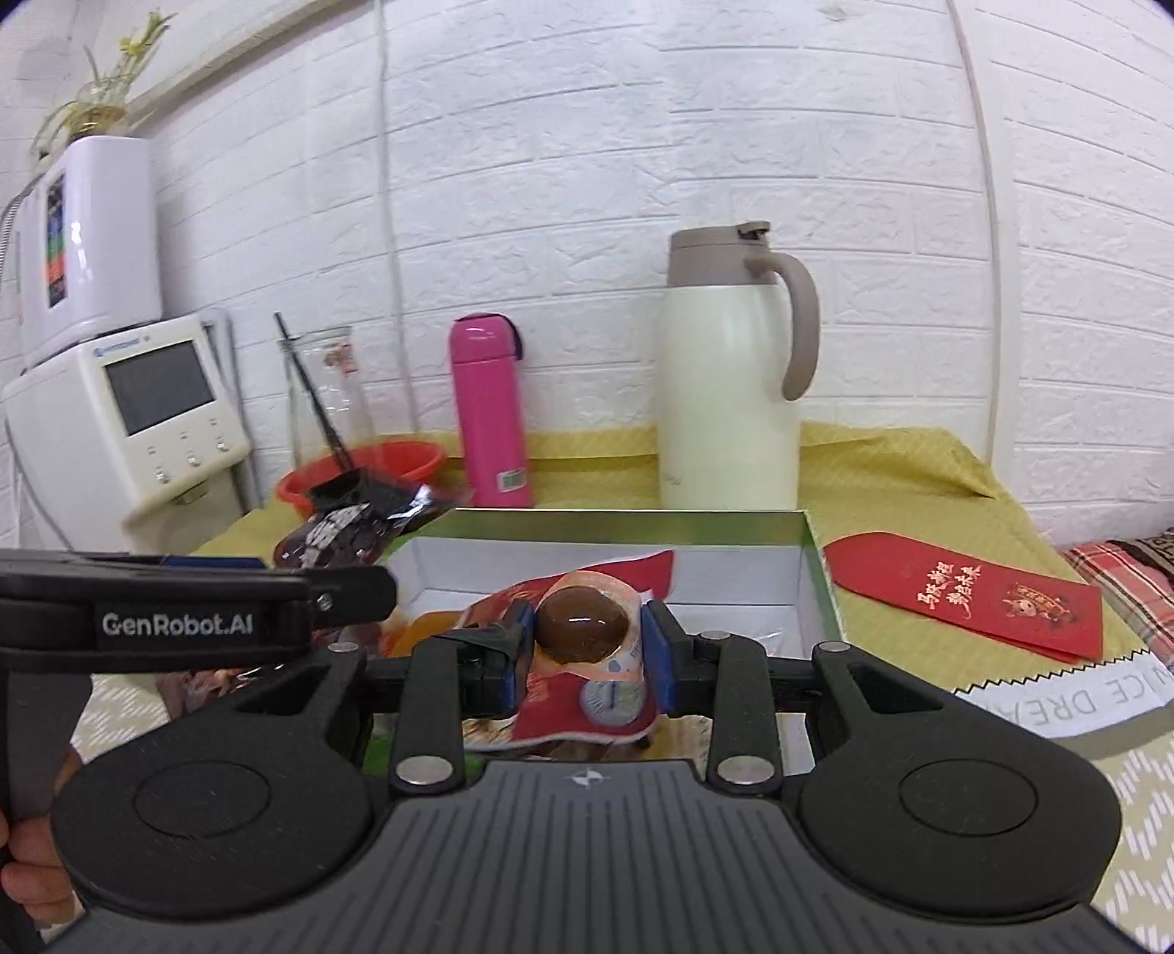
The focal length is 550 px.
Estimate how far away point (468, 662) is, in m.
0.098
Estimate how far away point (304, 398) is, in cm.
49.5
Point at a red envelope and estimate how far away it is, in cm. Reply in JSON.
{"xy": [969, 595], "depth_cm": 31.0}
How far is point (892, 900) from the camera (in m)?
0.033
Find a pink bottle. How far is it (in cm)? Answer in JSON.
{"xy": [489, 415], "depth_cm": 51.8}
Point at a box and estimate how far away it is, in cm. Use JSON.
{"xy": [822, 580], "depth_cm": 25.2}
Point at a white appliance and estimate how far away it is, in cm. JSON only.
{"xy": [133, 426], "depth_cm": 48.6}
